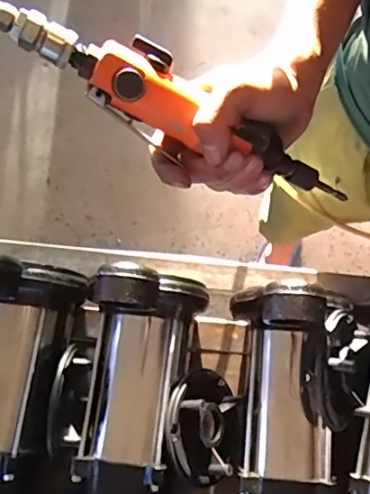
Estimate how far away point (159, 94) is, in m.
0.340
